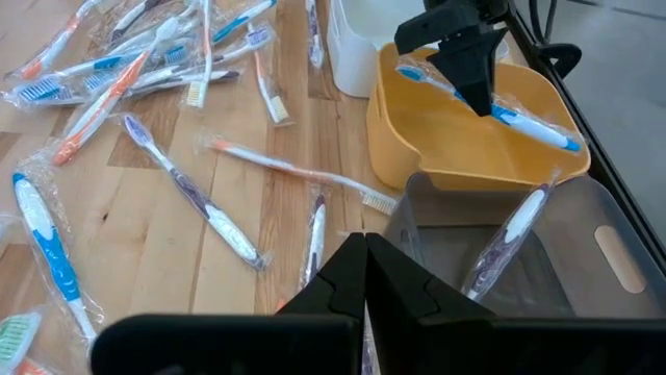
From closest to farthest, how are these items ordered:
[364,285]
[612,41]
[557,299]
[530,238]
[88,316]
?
[364,285]
[88,316]
[557,299]
[530,238]
[612,41]

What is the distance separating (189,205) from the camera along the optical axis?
287 mm

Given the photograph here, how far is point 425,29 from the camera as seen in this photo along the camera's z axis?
10.35 inches

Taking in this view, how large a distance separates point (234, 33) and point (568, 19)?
348.8 centimetres

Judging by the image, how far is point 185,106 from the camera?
0.341m

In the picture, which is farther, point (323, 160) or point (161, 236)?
point (323, 160)

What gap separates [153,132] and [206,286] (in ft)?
0.521

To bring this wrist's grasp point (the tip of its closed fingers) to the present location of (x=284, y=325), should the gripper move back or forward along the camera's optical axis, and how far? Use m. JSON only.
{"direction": "back", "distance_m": 0.074}

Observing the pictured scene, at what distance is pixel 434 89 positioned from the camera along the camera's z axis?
0.379 metres

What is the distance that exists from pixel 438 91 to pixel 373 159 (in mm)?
120

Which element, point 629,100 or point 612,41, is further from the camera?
point 612,41

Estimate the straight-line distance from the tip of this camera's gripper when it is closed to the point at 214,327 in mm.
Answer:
78

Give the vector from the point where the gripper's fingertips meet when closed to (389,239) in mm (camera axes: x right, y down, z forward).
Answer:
(37, 24, 181)

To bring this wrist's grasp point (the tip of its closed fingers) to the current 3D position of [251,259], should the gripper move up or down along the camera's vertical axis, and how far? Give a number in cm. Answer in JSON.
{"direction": "down", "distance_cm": 3.8}

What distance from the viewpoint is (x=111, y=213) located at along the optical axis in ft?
0.881

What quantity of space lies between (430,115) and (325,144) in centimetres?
14.1

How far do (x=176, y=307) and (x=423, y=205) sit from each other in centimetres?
21.6

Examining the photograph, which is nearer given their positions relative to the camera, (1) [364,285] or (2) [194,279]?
(1) [364,285]

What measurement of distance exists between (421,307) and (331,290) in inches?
0.70

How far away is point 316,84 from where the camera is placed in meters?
0.402

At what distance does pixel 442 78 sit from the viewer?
12.71 inches

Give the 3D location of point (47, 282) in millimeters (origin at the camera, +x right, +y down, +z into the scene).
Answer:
(-199, 65, 233)

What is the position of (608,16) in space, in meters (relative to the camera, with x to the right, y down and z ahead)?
(2.509, -1.577, 3.065)

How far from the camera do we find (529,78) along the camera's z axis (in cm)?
37.2

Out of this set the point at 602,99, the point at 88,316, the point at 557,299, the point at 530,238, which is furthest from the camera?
the point at 602,99

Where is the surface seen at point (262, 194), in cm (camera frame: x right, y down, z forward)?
(-6.4, 0.5, 30.8)

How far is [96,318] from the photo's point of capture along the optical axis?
228 mm
